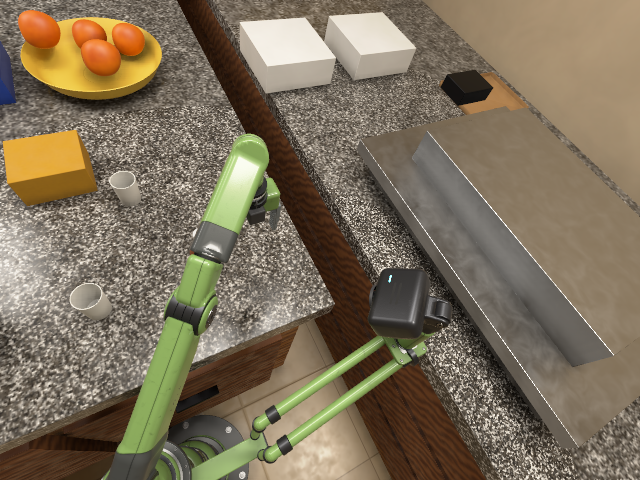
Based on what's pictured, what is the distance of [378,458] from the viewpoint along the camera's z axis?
5.366ft

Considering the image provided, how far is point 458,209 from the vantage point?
1.057m

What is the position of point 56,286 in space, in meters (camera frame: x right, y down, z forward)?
(-0.671, 0.118, 0.892)

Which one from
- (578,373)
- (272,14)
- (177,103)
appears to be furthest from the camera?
(272,14)

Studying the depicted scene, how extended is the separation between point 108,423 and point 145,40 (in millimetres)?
1347

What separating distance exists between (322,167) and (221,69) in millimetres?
1169

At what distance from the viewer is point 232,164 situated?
0.552 m

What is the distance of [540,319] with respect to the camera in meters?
0.918

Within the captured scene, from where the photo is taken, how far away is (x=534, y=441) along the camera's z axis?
2.970ft

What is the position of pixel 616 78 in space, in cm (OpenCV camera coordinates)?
(128.9, -70.2, 152.2)

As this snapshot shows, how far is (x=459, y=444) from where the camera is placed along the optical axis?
980 millimetres

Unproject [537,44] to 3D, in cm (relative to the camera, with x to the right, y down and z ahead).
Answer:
(109.3, -98.3, 176.1)

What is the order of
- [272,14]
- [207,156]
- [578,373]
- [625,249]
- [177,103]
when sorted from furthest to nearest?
[272,14]
[177,103]
[207,156]
[625,249]
[578,373]

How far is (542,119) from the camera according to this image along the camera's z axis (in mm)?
1699

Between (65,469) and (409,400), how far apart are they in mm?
1210

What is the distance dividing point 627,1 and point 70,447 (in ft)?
8.381

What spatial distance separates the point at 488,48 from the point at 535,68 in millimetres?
319

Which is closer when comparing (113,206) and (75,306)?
(75,306)

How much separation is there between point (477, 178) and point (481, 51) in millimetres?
1468

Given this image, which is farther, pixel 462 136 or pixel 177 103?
pixel 177 103

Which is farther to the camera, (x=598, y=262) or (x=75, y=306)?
(x=598, y=262)

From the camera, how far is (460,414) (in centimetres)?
91.5

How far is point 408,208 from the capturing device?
3.478 feet
